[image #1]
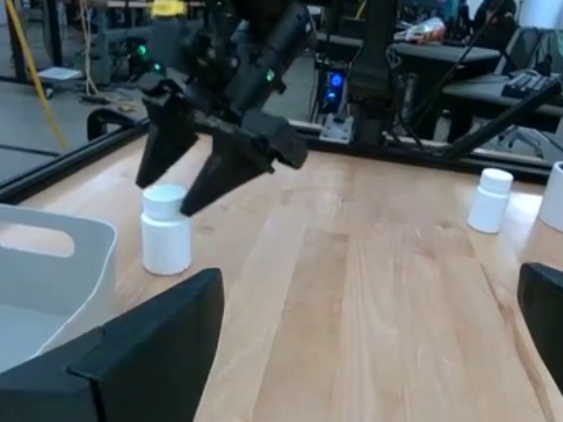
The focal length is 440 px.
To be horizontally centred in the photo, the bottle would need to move right.
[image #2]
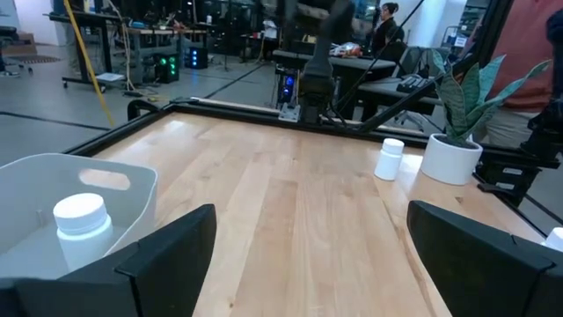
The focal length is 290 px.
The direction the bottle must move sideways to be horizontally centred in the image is left.
